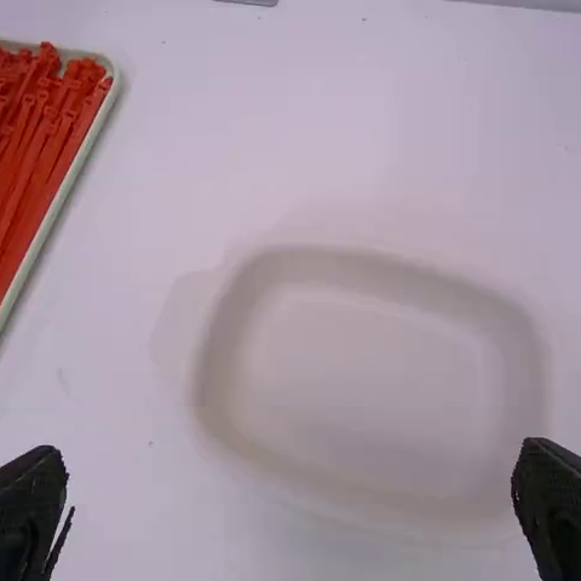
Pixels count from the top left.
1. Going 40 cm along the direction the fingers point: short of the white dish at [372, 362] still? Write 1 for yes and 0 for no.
0
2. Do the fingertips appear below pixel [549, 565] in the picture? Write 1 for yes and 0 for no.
0
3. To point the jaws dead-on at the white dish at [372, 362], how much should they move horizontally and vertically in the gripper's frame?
right by 4.9 cm, down by 8.9 cm
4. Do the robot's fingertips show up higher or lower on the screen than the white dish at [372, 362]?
lower
